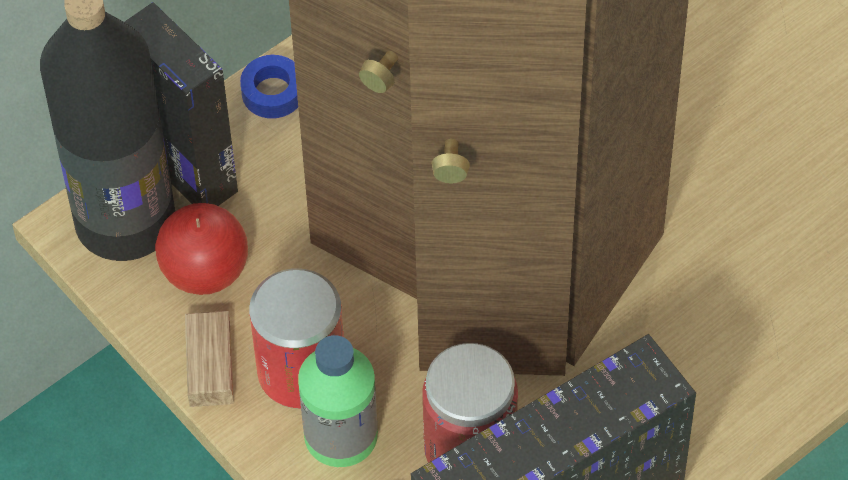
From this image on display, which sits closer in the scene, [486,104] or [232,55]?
[486,104]

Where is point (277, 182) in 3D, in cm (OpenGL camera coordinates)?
(-12.8, 5.0, -250.4)

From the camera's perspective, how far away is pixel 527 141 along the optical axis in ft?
6.89

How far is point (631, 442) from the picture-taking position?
86.97 inches

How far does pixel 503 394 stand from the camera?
7.405ft

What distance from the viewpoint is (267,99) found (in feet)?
8.29

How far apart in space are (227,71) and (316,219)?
80.2 centimetres

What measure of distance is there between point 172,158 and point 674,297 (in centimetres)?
44.4

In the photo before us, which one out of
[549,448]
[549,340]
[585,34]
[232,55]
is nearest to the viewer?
[585,34]

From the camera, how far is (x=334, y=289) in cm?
232.0

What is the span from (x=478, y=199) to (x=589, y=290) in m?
0.20

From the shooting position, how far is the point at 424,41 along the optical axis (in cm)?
200.1

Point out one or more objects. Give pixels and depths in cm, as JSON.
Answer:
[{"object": "bottle", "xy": [338, 403], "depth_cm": 227.1}]

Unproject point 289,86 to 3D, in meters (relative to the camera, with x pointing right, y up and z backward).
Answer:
(-0.119, 0.135, -2.534)

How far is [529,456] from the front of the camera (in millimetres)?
2182

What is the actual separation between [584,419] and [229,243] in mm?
373

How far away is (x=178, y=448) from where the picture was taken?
3366mm

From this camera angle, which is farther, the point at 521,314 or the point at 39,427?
the point at 39,427
